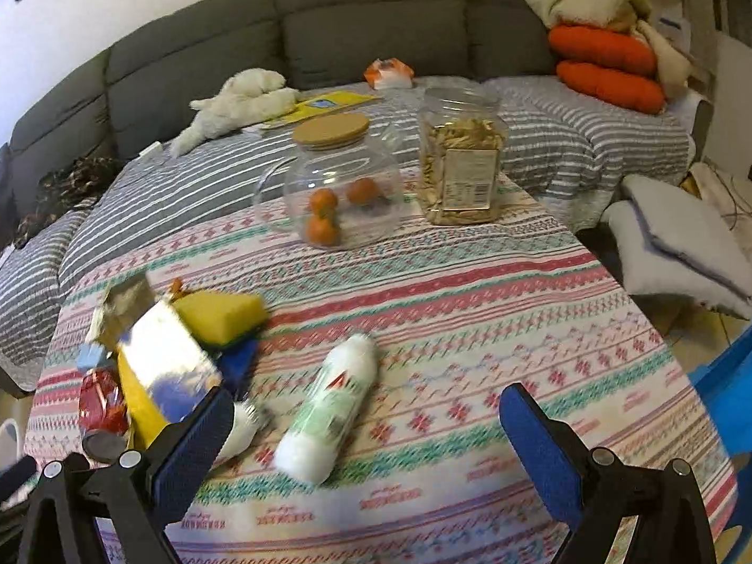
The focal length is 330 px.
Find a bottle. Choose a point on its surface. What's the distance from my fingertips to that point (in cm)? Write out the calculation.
Where the fingertips would meet: pixel (369, 388), depth ≈ 12.9 cm
Bottle: pixel (307, 451), depth ≈ 17.8 cm
Forward = object depth - fingertip depth = 17.8 - 12.9 = 4.9 cm
Right of the fingertips ≈ -3.7 cm
Down from the fingertips ≈ 5.4 cm
Straight-line distance = √(forward² + right² + down²) = √(4.9² + (-3.7)² + 5.4²) = 8.2 cm
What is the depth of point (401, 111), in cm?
49.6
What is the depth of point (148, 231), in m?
0.431
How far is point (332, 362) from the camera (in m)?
0.219
